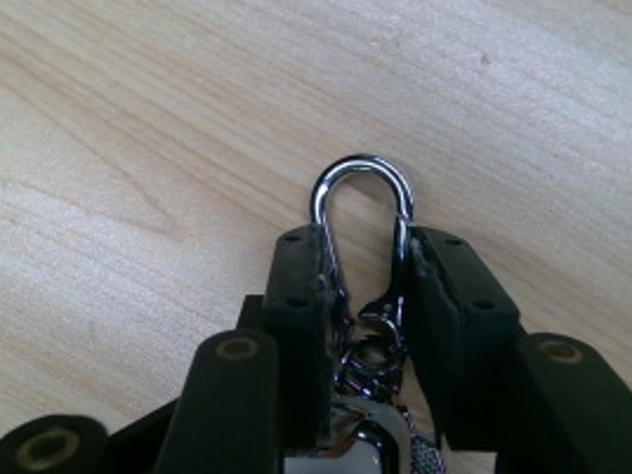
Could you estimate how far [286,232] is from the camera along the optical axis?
0.106 metres

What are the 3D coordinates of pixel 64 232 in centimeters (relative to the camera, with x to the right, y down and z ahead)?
(-5.5, -0.1, 11.4)

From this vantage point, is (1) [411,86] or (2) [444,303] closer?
(2) [444,303]

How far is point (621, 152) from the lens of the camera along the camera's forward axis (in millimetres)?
106

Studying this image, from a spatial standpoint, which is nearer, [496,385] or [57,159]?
[496,385]

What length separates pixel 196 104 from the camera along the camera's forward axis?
0.366 ft

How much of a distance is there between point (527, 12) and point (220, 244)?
81 mm

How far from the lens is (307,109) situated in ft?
0.361

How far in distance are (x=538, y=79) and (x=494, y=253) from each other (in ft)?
0.123

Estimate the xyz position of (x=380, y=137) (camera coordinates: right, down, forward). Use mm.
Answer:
(14, -21, 109)

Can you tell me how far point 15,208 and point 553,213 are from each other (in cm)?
11.7

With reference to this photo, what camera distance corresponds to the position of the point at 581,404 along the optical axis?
59 mm

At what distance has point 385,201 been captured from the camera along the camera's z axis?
0.110 meters

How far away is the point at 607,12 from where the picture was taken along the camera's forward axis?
10.6 cm

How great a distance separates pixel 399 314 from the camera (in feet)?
0.311

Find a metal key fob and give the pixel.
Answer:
(347, 470)

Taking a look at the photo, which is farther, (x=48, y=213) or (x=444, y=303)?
(x=48, y=213)

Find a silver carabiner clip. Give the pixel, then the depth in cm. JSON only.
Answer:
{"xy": [364, 175], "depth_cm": 11.0}

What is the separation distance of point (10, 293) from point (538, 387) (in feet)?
0.360
